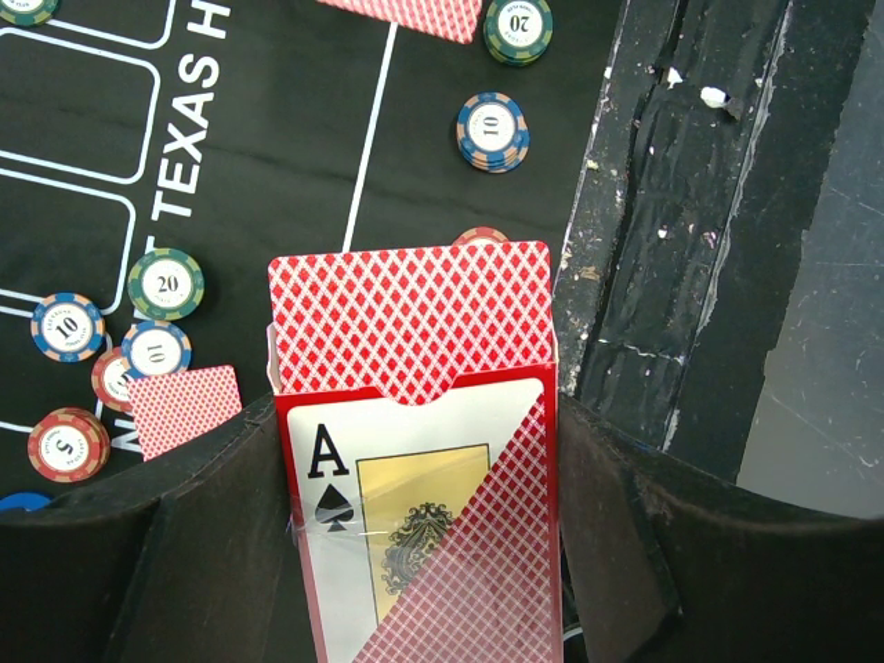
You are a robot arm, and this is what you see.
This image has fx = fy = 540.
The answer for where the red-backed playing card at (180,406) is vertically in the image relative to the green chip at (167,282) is down.
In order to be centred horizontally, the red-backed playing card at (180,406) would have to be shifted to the right.
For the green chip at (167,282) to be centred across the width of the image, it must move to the right.
